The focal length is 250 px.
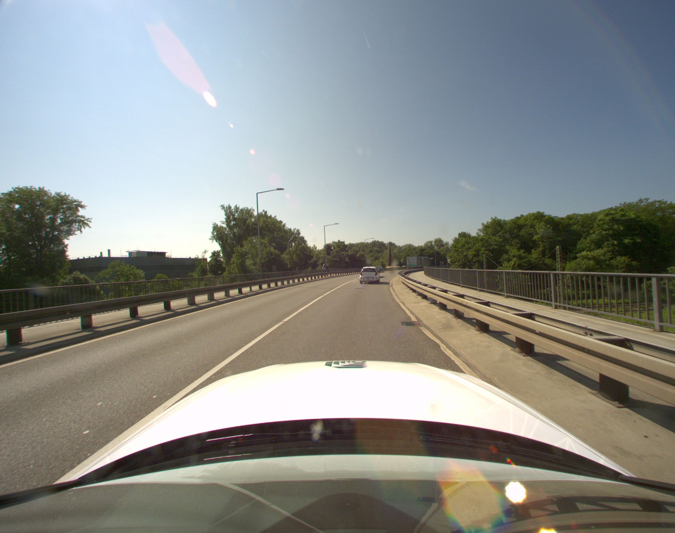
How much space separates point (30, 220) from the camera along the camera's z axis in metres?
65.3

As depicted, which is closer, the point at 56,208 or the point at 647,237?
the point at 647,237

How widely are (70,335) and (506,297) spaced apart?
12410mm

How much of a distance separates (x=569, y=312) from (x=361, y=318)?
17.0ft

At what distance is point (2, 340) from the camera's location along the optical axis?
522 cm

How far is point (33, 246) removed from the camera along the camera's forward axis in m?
64.5

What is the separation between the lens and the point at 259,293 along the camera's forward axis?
14.8 metres

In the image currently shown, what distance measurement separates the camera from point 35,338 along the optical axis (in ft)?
17.4

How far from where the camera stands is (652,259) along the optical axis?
61844 millimetres

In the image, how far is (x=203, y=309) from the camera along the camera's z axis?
9342 mm

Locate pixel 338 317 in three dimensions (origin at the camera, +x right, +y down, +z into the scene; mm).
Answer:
(-96, 1541, 7538)

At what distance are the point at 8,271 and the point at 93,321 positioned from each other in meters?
85.4

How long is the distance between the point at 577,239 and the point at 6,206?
162 m

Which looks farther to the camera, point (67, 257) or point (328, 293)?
point (67, 257)

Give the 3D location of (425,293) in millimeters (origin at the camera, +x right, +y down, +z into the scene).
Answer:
(2889, 985, 8804)

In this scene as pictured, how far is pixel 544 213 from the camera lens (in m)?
78.3

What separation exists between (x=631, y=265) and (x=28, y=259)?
13433 centimetres

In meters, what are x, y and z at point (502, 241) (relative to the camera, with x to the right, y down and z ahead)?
(46.49, -6.65, 73.29)

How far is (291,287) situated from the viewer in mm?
18706

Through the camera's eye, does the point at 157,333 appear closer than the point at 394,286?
Yes

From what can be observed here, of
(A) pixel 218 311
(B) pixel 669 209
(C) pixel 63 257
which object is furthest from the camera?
(C) pixel 63 257

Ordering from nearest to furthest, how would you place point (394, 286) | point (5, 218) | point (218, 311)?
point (218, 311), point (394, 286), point (5, 218)

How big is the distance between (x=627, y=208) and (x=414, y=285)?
9878 cm
